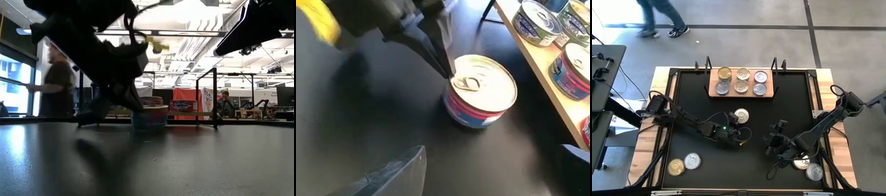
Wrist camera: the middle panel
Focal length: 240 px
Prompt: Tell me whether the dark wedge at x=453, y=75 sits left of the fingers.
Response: Yep

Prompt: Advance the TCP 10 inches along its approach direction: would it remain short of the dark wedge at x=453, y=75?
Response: Nope

